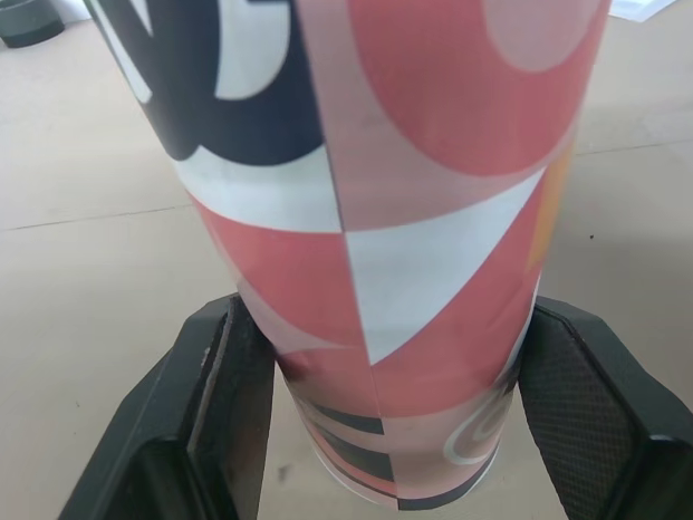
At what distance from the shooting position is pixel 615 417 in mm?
60

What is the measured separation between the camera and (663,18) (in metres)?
0.27

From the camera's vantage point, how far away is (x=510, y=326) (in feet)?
0.23

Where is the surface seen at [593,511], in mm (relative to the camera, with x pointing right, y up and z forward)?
(37, -38, 64)

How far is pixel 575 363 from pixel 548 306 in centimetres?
1.3

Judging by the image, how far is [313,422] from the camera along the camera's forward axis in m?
0.09

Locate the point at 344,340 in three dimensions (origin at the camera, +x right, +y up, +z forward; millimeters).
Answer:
(0, -12, 62)

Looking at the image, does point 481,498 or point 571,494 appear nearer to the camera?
point 571,494

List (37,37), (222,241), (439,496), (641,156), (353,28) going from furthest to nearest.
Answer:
(37,37) > (641,156) > (439,496) > (222,241) > (353,28)

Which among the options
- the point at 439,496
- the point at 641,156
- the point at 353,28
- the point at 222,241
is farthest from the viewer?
the point at 641,156

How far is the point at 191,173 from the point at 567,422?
70mm

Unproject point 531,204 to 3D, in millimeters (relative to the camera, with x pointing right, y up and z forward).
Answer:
(24, 7, 56)

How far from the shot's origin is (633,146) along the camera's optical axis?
0.619ft

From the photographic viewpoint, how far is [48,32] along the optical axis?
47.3 cm

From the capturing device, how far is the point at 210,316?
7.4 centimetres

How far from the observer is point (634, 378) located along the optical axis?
62 mm

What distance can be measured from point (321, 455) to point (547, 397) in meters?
0.05

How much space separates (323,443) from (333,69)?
7.5 centimetres

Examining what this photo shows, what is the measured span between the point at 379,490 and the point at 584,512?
0.132 feet

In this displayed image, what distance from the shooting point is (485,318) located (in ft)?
0.21

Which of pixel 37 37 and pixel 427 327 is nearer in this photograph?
pixel 427 327

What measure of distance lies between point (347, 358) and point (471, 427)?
0.03 meters

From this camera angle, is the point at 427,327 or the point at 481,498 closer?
the point at 427,327
